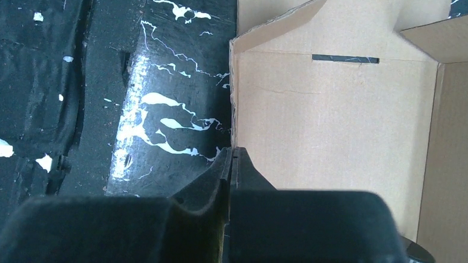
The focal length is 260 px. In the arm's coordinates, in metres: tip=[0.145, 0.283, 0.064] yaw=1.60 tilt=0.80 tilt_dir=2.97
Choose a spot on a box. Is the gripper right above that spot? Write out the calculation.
Box: pixel (335, 119)
Where the gripper would land: (222, 139)
Gap right in the image ≈ 0.091 m
Gap up in the image ≈ 0.013 m
Image right, in the arm's axes = (cos(yaw), sin(yaw)) = (cos(1.60), sin(1.60)) = (-0.029, 1.000)
Image up, in the arm's axes = (-sin(yaw), cos(yaw)) = (-1.000, -0.029)
Move = gap right × image right + gap up × image up = 0.091 × (-0.029, 1.000) + 0.013 × (-1.000, -0.029) = (-0.016, 0.091) m
Goal = tip + move = (0.145, 0.283) + (-0.016, 0.091) = (0.129, 0.374) m
Length of the move = √((-0.016)² + 0.091²) = 0.092 m
Lined up (within 0.02 m)? 0.092 ≥ 0.02, so no
